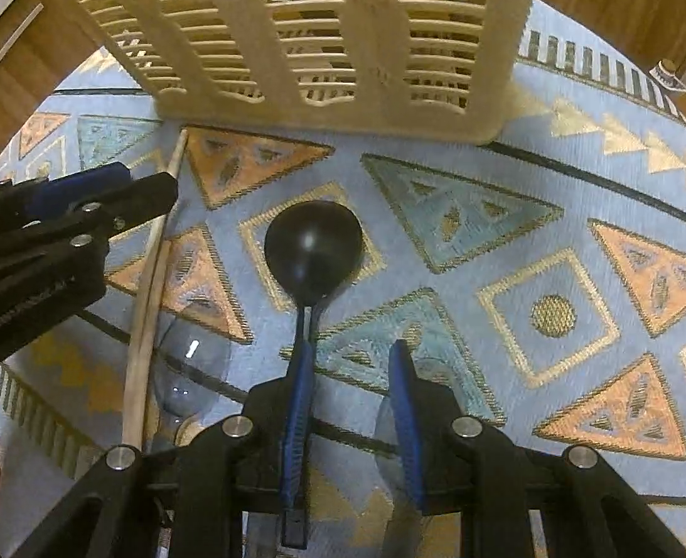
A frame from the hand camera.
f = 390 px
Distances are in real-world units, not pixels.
1. If I drew a straight line from the spot at pixel (36,418) to the spot at pixel (80,492), how long would it be?
17.0 centimeters
2. Please report the distance between the lens and the spot at pixel (426,224).
15.2 centimeters
3. Can you estimate how far the spot at pixel (136,313) is from the black spoon at pixel (314,249)? (Use n/a if it's out of view.)
9.0 centimeters
